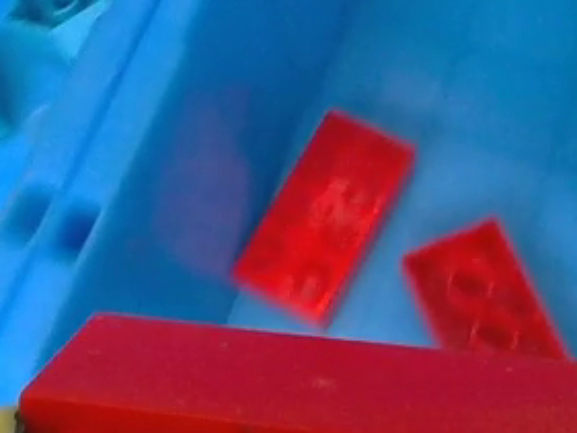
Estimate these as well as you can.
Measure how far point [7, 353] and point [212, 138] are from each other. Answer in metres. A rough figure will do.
0.07 m
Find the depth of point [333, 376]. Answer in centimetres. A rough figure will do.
8 cm
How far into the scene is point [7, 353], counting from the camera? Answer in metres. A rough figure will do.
0.16 m
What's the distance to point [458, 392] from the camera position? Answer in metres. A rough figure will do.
0.08 m
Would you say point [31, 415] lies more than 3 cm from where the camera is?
Yes
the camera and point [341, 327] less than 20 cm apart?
No
